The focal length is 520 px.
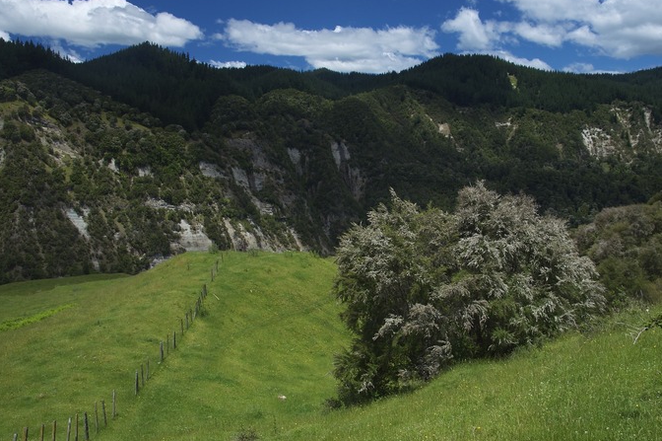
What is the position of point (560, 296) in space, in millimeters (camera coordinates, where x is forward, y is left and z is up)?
(27936, -12597, -4186)

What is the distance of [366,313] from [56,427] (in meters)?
19.3

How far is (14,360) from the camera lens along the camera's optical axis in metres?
41.7

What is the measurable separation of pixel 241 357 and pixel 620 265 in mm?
46287

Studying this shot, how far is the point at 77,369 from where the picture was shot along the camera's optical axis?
39358 millimetres

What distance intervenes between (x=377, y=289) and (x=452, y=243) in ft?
17.0

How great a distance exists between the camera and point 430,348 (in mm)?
27529

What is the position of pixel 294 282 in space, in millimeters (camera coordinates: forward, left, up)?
(64562, 4463, -7650)

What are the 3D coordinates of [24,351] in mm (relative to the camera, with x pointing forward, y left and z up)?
(43352, 24363, -10454)

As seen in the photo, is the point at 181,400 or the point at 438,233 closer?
the point at 438,233

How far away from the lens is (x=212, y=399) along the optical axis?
38663 millimetres

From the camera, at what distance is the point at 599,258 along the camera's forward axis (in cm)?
7132

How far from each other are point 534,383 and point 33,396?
33294 mm

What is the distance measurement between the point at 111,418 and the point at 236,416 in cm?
786

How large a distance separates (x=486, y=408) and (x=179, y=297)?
43202 mm

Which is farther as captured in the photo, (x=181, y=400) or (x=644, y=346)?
(x=181, y=400)

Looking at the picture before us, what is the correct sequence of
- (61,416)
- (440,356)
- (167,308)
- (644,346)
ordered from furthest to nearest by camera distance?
(167,308)
(61,416)
(440,356)
(644,346)

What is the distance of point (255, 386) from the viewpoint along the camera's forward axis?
42726 millimetres

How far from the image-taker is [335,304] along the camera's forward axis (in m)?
64.4

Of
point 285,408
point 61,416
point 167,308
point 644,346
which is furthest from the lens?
point 167,308

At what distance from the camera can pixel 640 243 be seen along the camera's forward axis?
7218 centimetres

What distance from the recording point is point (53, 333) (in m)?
46.3

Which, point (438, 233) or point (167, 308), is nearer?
point (438, 233)
